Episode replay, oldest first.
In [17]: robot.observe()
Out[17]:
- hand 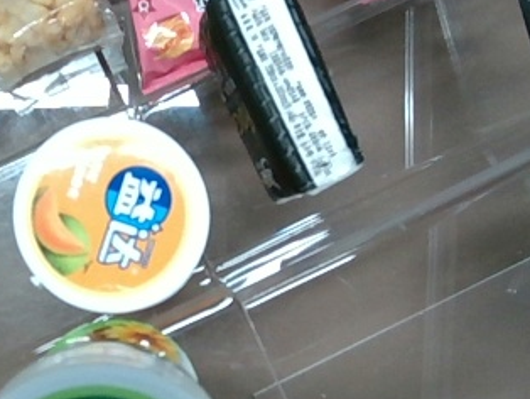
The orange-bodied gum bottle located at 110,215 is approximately 5.4 cm in width.
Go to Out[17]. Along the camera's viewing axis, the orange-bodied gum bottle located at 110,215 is 17.9 cm out.
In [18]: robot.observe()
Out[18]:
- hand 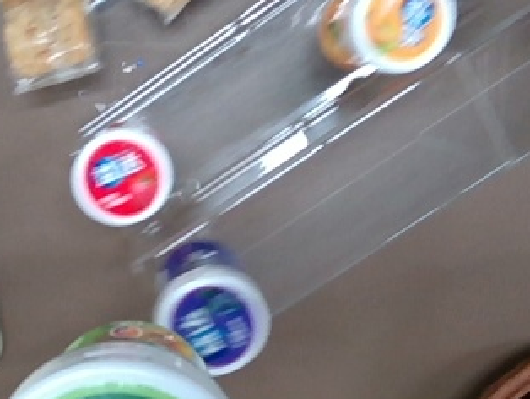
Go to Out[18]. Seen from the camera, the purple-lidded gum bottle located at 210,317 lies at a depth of 32.7 cm.
